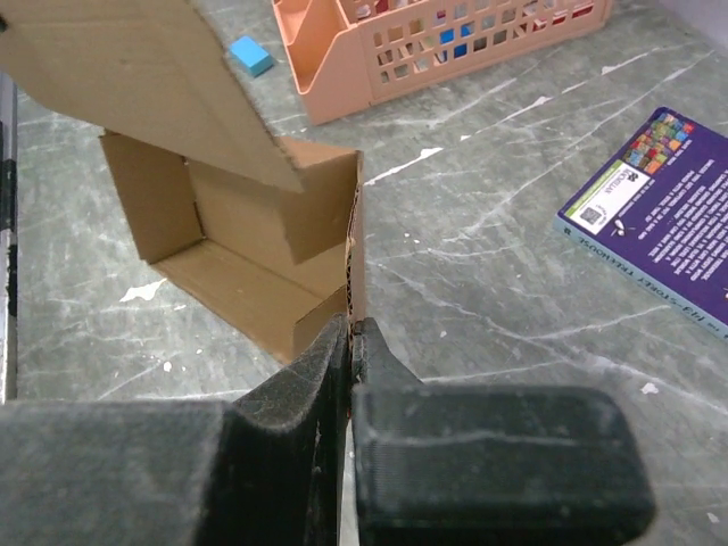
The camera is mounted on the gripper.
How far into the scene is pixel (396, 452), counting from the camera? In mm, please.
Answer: 37
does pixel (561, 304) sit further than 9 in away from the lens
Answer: yes
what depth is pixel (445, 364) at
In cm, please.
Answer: 32.6
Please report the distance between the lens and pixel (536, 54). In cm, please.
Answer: 45.5
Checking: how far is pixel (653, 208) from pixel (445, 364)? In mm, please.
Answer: 194
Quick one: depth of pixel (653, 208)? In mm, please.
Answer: 331
